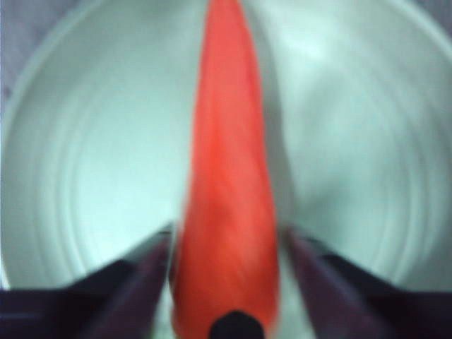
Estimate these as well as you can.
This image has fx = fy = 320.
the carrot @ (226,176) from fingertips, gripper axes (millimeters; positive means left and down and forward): 2, -31, -14
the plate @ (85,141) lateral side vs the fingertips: left
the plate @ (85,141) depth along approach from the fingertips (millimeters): 42
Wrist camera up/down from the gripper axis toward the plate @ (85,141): up
